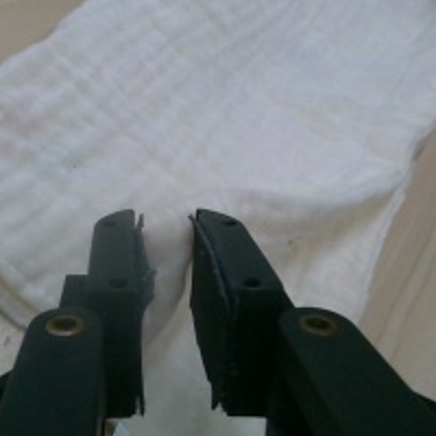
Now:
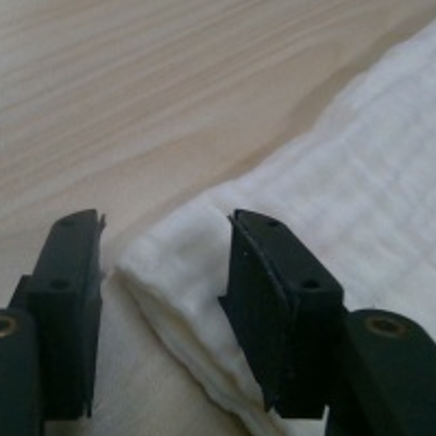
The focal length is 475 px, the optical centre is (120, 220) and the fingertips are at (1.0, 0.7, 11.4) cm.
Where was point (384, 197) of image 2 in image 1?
[87, 85]
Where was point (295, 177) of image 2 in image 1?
[6, 71]
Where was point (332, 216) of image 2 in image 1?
[40, 99]
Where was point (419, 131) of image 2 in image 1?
[120, 37]
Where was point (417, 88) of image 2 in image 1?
[123, 7]
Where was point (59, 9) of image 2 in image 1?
out of view
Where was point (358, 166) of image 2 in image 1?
[63, 62]
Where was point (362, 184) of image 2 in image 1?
[67, 75]
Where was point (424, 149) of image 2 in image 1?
[123, 50]
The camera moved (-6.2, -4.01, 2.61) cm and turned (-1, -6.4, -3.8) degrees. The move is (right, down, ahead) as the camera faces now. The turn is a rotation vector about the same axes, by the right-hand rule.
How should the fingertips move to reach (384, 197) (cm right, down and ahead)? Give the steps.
Same point in image 1: (87, 85)
Lens distortion: small
Corrected for the turn = (87, 85) rotated by (1, 6.4, 3.8) degrees = (149, 76)
Shift in x = 149 - 384 = -235 px
Pixels from centre = 149 - 120 = 29 px
Depth = (focal length × move right - pixels from centre × move ahead) / shift = (475 × (-6.2) - 29 × 2.61) / (-235) = (-2945 - 75.69) / (-235) = -3020.69 / (-235) = 12.9 cm
Right of the camera = (x - centre x) × depth / focal length = (384 - 120) × 12.9 / 475 = 7.2 cm
Down from the camera = (y - centre y) × depth / focal length = (197 - 220) × 12.9 / 475 = -0.6 cm
From the fingertips = (right, down, depth) - fingertips = (7.2, -0.6, 12.9) - (1.0, 0.7, 11.4) = (6.2, -1.3, 1.5) cm
Would the fingertips close on that exact spot? no
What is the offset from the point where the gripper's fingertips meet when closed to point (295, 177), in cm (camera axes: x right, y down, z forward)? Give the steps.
Same point in image 1: (6, 71)
Lens distortion: small
Corrected for the turn = (6, 71) rotated by (1, 6.4, 3.8) degrees = (71, 59)
Shift in x = 71 - 295 = -224 px
Pixels from centre = 71 - 120 = -49 px
Depth = (focal length × move right - pixels from centre × move ahead) / shift = (475 × (-6.2) - (-49) × 2.61) / (-224) = (-2945 - (-127.89)) / (-224) = -2817.11 / (-224) = 12.6 cm
Right of the camera = (x - centre x) × depth / focal length = (295 - 120) × 12.6 / 475 = 4.6 cm
Down from the camera = (y - centre y) × depth / focal length = (177 - 220) × 12.6 / 475 = -1.1 cm
From the fingertips = (right, down, depth) - fingertips = (4.6, -1.1, 12.6) - (1.0, 0.7, 11.4) = (3.6, -1.8, 1.2) cm
Would the fingertips close on that exact spot? no
